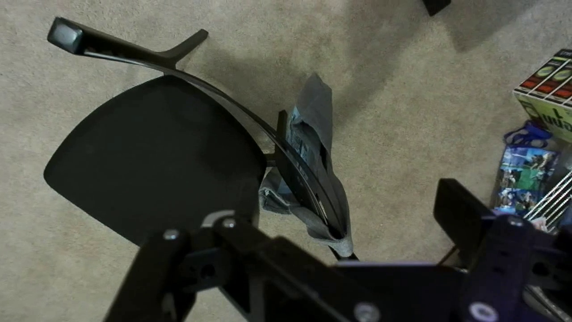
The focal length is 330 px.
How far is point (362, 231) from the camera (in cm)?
156.0
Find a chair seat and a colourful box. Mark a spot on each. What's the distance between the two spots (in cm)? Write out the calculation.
Chair seat: pixel (157, 163), depth ≈ 78.2 cm
Colourful box: pixel (543, 94), depth ≈ 119.4 cm
Offset in the image plane ≈ 126.5 cm
Depth offset = 119.4 − 78.2 = 41.2 cm
Straight-line distance = √(offset in the image plane² + depth offset²) = √(126.5² + 41.2²) = 133.0 cm
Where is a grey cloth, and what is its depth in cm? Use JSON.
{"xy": [309, 128], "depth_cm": 66.9}
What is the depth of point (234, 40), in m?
1.151
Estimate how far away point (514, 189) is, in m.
1.431
